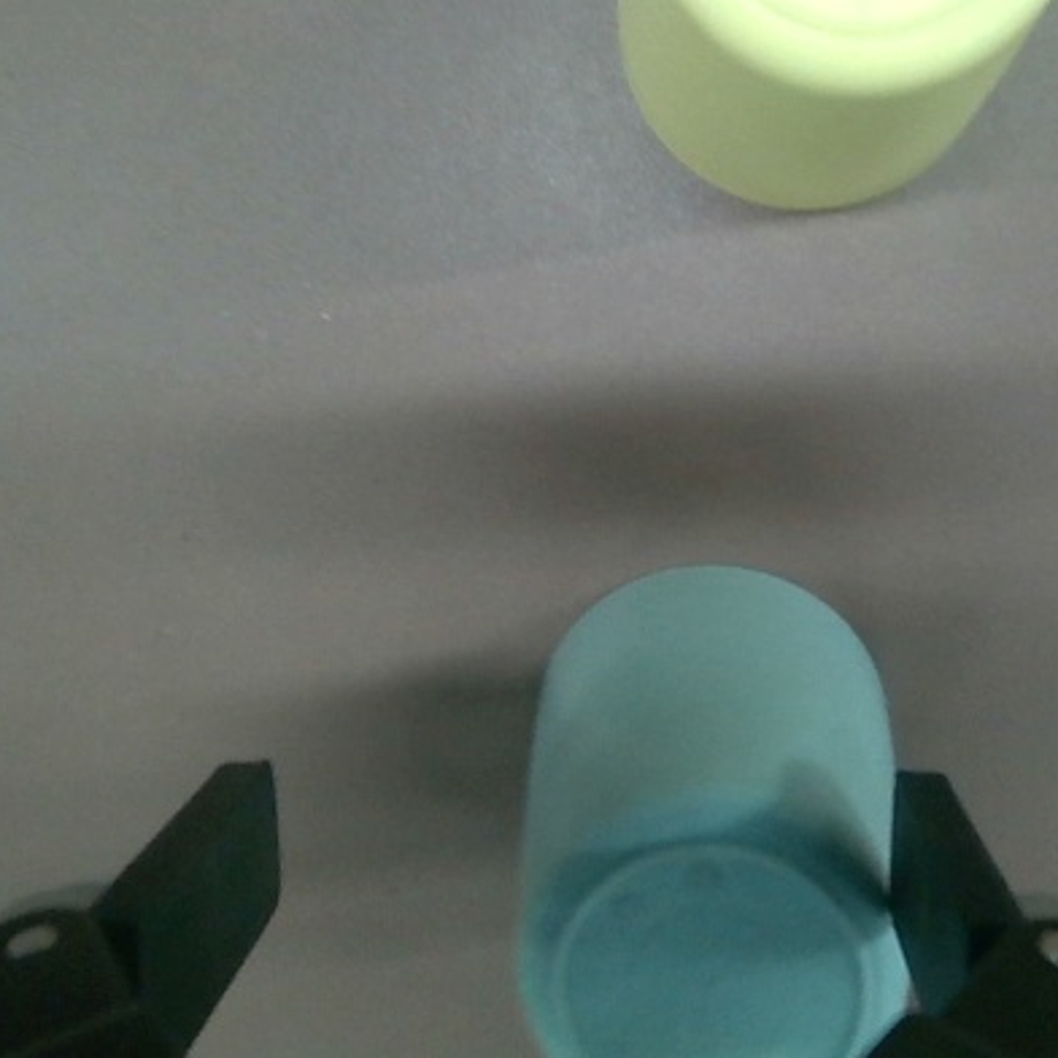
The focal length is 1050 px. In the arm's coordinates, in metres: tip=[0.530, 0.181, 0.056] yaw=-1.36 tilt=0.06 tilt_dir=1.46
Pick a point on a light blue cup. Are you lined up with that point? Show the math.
Light blue cup: pixel (713, 767)
Spot straight below the gripper: (593, 794)
Offset right in the picture ~ 0.019 m
Offset up in the picture ~ 0.010 m
Picture right, in the arm's axes = (cos(yaw), sin(yaw)) = (cos(-1.36), sin(-1.36)) = (0.209, -0.978)
Picture up, in the arm's axes = (-sin(yaw), cos(yaw)) = (0.978, 0.209)
Move = offset right * picture right + offset up * picture up = 0.019 * (0.209, -0.978) + 0.010 * (0.978, 0.209) = (0.014, -0.016) m
Goal = tip + move = (0.530, 0.181) + (0.014, -0.016) = (0.544, 0.165) m
Length of the move = sqrt(0.014**2 + (-0.016)**2) = 0.021 m
Lined up (within 0.02 m)? 0.021 >= 0.02, so no
